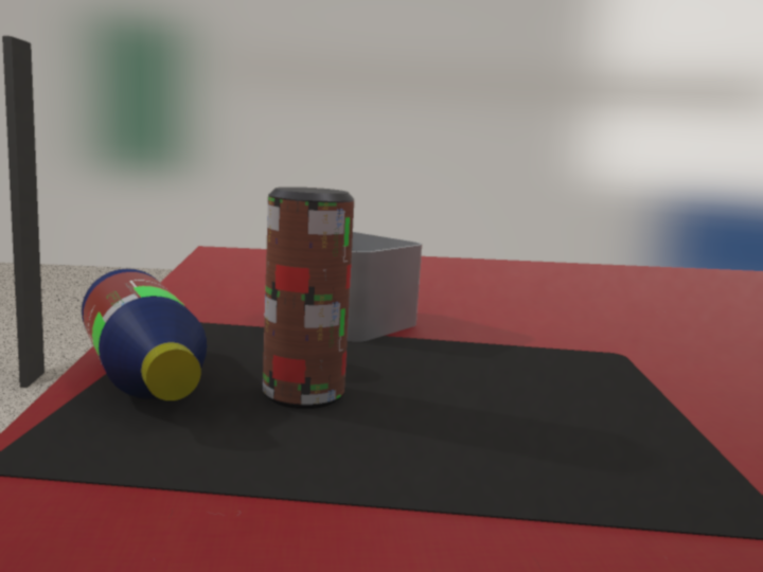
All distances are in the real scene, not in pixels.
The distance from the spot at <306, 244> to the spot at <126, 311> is 12 cm.
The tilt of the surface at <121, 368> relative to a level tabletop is 81°.
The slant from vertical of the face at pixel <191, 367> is 0°.
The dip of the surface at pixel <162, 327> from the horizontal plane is 31°.
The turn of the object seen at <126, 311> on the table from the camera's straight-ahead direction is 30°.
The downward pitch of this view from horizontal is 12°.
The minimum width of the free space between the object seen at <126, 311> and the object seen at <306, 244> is 4 cm.
